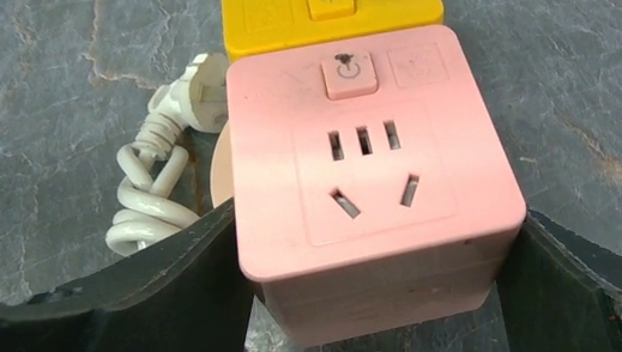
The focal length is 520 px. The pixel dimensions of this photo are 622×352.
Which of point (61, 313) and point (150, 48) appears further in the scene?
point (150, 48)

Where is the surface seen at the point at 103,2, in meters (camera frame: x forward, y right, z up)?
(0.281, -0.107, 0.091)

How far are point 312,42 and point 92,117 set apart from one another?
147 mm

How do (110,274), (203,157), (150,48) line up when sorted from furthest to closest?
(150,48) → (203,157) → (110,274)

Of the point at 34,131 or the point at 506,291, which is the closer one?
the point at 506,291

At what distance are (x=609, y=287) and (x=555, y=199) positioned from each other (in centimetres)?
13.0

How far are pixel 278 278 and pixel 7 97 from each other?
0.209 meters

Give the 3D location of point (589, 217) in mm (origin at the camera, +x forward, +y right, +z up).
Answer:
(188, 107, -16)

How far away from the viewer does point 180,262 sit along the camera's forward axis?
96 mm

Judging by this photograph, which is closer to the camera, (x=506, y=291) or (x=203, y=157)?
(x=506, y=291)

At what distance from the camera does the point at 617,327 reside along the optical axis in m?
0.065

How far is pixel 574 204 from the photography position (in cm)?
19.1

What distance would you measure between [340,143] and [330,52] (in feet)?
0.088

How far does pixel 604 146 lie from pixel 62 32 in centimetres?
26.3

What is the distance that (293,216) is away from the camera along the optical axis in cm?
10.8

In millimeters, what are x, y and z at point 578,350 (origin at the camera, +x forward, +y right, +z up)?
(79, 42, -28)

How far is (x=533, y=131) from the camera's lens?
210mm

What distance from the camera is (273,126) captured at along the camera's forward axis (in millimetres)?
119

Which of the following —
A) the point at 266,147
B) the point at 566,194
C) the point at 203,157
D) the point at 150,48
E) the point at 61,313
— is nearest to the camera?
the point at 61,313

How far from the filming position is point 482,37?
23.9cm

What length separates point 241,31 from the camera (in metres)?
0.135

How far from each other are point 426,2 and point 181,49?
0.514ft

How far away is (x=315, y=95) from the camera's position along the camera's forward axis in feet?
0.399
